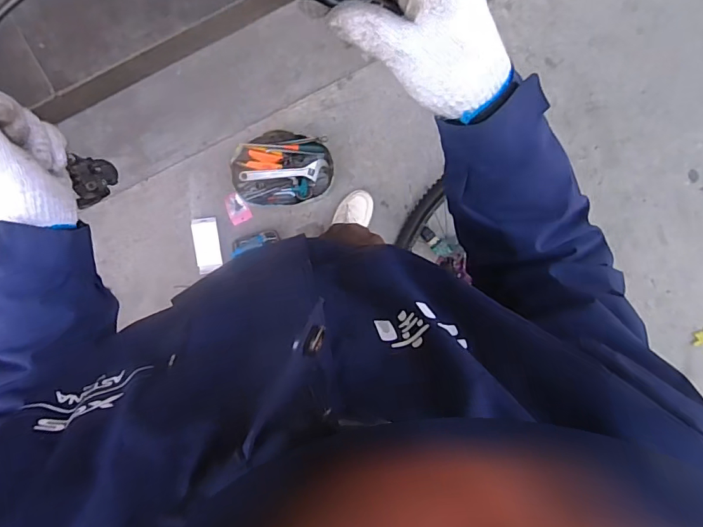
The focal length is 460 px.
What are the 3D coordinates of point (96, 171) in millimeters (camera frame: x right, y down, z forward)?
(-275, -98, 482)

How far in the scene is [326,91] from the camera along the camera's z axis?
4.772 ft

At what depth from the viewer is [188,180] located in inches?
56.05

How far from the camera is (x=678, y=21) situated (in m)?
1.52

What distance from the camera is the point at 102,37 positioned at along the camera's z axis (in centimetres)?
123.8

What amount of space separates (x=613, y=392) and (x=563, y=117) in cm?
150.3

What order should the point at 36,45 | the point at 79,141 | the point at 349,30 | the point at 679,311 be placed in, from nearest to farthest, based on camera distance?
1. the point at 349,30
2. the point at 36,45
3. the point at 79,141
4. the point at 679,311

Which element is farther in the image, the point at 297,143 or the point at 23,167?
the point at 297,143

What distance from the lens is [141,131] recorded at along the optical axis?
4.644 ft

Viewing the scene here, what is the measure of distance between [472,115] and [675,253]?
1.58 meters

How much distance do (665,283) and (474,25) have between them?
158.7 centimetres

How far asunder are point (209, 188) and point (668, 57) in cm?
151.4

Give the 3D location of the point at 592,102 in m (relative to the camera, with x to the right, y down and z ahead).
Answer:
(0.780, -0.525, 1.549)

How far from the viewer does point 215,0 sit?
1.25m

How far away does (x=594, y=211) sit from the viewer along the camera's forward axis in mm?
1581

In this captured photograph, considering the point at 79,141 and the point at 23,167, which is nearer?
the point at 23,167

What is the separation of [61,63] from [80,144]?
0.26 meters

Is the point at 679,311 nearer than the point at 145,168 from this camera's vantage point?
No

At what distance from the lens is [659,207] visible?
61.89 inches

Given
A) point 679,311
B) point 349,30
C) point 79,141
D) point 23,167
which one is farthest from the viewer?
point 679,311

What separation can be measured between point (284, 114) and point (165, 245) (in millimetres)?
563

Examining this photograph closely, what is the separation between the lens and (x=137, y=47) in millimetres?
1266

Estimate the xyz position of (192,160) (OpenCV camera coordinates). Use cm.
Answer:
(-49.9, -32.1, 141.5)
